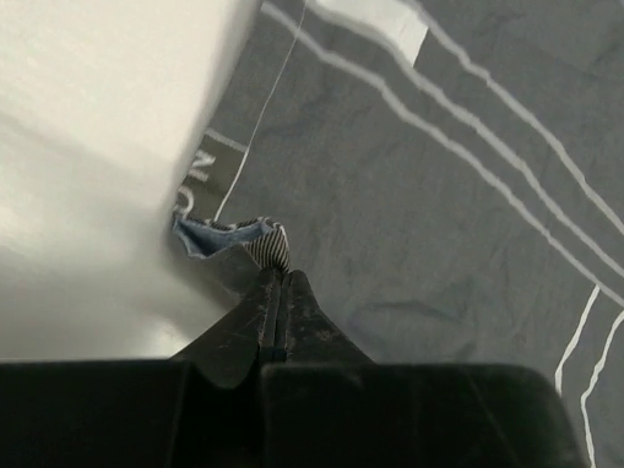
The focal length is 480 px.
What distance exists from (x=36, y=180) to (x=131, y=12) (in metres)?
0.07

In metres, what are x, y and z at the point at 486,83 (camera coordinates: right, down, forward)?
(0.107, -0.093, 0.295)

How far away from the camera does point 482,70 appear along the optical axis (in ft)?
0.96

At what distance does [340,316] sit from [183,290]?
0.07m

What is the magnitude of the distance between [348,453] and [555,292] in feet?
1.12

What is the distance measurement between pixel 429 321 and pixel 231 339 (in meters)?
0.18

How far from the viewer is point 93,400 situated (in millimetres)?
33

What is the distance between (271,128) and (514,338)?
201 mm

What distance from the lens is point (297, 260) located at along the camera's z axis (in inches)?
8.29

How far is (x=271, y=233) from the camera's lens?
0.15 metres

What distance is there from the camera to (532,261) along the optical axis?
12.34 inches

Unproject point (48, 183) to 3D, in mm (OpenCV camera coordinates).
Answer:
(-88, -17, 156)

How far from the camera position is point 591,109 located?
362 mm

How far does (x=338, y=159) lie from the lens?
22.9cm

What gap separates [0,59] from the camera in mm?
151

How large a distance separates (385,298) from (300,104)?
10.1cm

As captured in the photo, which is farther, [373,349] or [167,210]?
[373,349]

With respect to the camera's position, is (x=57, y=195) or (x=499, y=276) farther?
(x=499, y=276)

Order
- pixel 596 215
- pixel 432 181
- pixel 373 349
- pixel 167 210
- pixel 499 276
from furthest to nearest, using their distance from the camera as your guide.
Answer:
1. pixel 596 215
2. pixel 499 276
3. pixel 432 181
4. pixel 373 349
5. pixel 167 210

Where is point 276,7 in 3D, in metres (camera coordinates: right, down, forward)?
(-0.016, -0.104, 0.217)

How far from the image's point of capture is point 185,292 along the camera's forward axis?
181 mm

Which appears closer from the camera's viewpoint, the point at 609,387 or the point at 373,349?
the point at 373,349

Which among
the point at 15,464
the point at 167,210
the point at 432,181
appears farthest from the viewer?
the point at 432,181
